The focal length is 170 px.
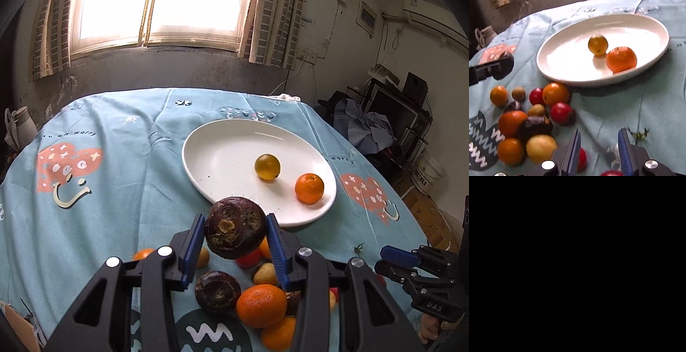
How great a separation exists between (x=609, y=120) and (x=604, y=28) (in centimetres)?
25.9

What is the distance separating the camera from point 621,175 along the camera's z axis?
116 millimetres

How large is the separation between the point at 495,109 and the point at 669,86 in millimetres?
307

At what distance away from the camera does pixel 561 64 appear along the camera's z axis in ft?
1.05

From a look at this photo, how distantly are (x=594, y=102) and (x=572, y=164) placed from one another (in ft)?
0.49

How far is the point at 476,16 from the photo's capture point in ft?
4.54

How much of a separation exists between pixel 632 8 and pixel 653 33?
6.99 inches

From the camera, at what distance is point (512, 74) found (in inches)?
14.28

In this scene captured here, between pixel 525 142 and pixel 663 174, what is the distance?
0.553 feet

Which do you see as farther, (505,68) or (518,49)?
(518,49)

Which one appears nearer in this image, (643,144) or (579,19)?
(643,144)

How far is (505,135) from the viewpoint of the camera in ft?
0.66

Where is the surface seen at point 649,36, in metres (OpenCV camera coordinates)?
(0.142, -0.105, 0.295)

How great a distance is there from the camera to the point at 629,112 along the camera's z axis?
0.19 metres

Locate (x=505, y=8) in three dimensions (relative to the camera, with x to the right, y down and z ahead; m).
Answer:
(-0.703, -0.743, 1.313)

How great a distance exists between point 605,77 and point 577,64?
4.23 inches

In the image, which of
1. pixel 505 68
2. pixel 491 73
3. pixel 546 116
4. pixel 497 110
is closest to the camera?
pixel 491 73

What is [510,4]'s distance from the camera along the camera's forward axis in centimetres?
127.1

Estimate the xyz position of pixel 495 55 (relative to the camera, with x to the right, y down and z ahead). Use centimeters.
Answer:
(-26.6, -10.4, 47.7)

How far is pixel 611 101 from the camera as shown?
21.8cm

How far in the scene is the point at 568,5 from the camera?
0.69 metres

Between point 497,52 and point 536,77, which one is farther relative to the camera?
point 497,52

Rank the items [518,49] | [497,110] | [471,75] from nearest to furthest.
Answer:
[471,75], [497,110], [518,49]
